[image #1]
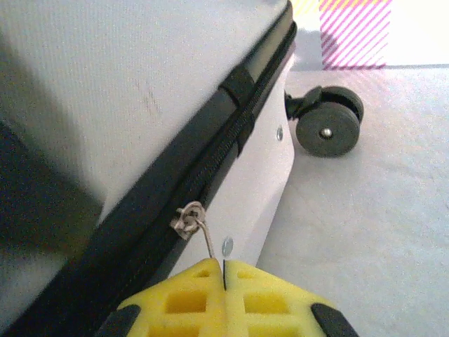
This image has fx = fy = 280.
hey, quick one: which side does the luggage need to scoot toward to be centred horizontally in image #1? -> right
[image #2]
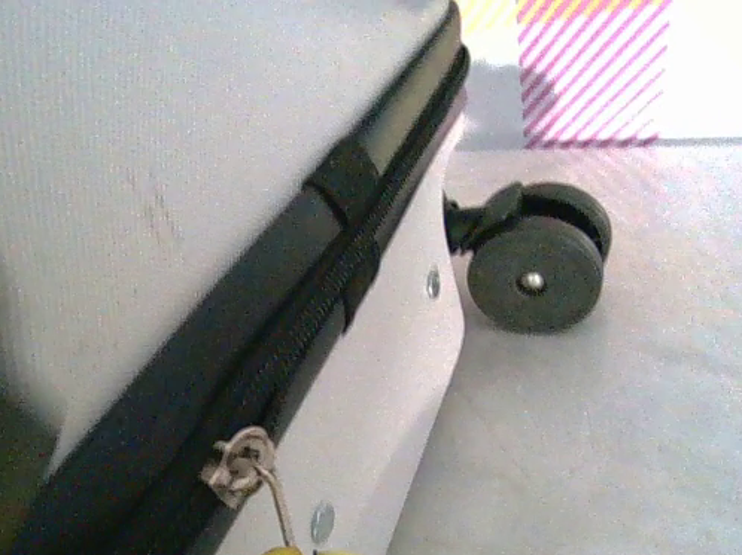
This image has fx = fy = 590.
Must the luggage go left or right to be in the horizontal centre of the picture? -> right
